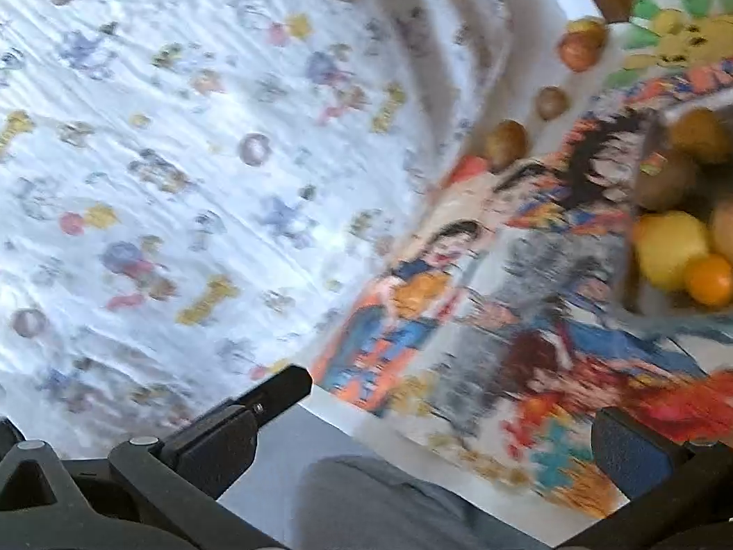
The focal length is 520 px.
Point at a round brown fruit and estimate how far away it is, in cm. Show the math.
Location: (508, 144)
Endpoints: (485, 156), (525, 131)
Size in the image = sqrt((525 - 485)^2 + (156 - 131)^2) = 47 px
Actual size: about 6.2 cm
Depth = focal length * actual size / size in the image = 520 * 6.2 / 47 = 68.6 cm
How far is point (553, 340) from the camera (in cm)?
40.3
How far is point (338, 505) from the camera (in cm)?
40.8
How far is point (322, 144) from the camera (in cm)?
55.6
